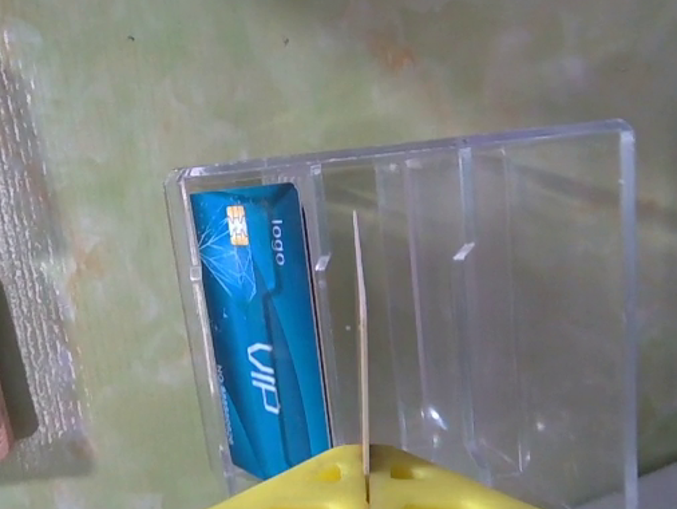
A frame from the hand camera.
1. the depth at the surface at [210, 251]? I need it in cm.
13.9 centimetres
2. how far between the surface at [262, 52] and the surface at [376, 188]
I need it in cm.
5.5 centimetres
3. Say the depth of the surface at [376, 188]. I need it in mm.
169 millimetres
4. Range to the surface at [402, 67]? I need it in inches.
6.5 inches
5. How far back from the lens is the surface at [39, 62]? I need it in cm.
16.5 centimetres
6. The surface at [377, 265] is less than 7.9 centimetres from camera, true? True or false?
false
